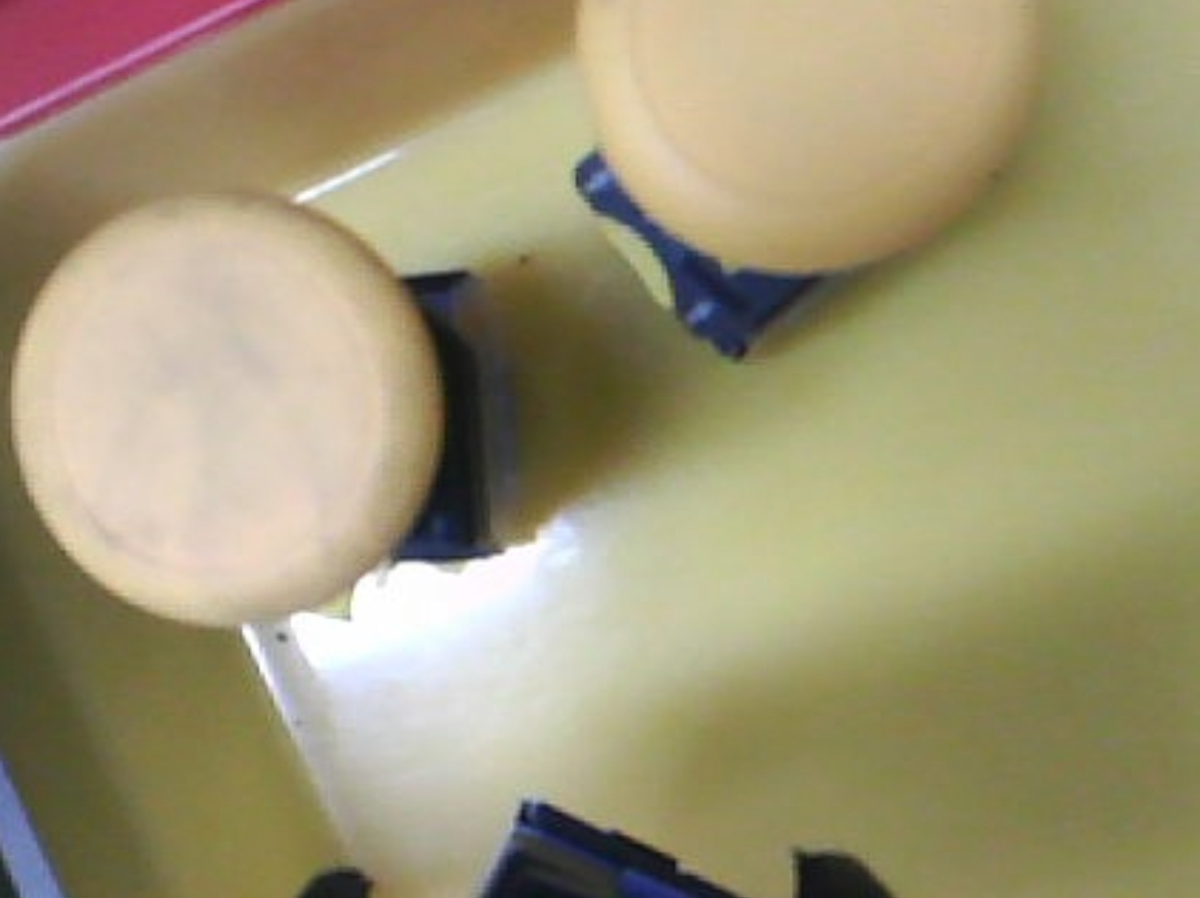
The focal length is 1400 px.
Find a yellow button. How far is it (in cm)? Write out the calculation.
Location: (226, 369)
Endpoints: (228, 195), (228, 625)
Size in the image = 625 - 195 = 430 px
Physical size ≈ 3.8 cm
Distance = focal length * physical size / size in the image = 1400 * 3.8 / 430 = 12.4 cm
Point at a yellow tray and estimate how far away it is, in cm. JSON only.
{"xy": [1061, 588], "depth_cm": 19.4}
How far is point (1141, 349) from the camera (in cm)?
19.1
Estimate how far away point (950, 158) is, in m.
0.116
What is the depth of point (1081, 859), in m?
0.196
